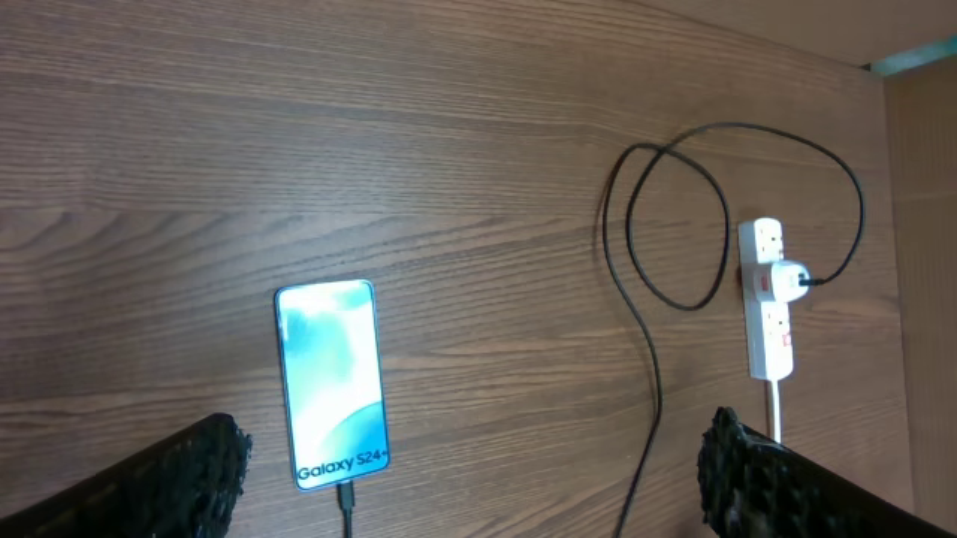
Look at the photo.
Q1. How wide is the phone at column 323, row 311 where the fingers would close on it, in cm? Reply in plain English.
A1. The phone at column 323, row 311 has a width of 7.4cm.

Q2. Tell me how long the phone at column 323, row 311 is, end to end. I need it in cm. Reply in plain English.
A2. In the real world, the longest dimension of the phone at column 323, row 311 is about 15.8cm.

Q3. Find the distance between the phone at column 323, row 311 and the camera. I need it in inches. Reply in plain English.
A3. In this image, the depth of the phone at column 323, row 311 is roughly 15.1in.

